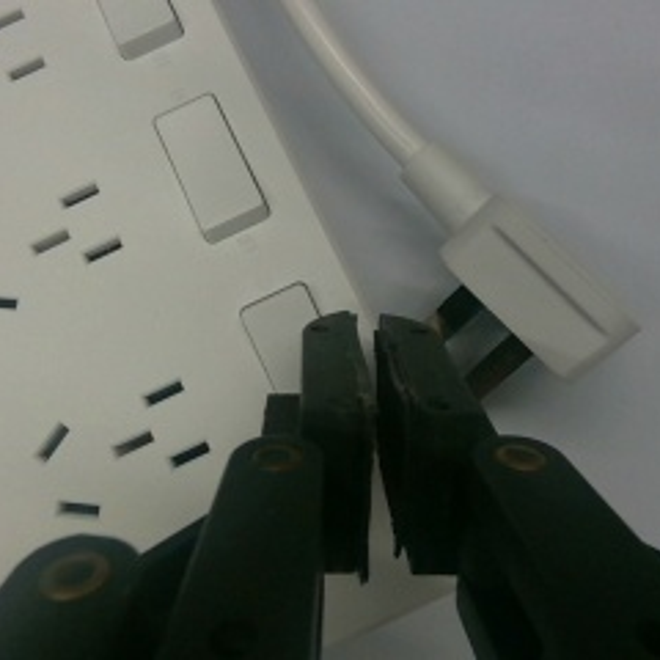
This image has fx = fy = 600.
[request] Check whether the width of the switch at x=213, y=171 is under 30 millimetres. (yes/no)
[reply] yes
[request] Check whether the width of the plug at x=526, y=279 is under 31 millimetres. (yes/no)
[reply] yes
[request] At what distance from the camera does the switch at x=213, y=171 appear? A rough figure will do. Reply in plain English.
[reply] 118 millimetres from the camera.
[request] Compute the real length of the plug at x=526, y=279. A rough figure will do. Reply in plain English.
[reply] My estimate is 51 millimetres.
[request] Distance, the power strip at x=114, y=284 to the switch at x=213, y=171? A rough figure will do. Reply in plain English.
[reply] That's roughly 30 millimetres.
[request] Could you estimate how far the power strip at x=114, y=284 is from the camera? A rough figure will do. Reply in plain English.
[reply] About 117 millimetres.
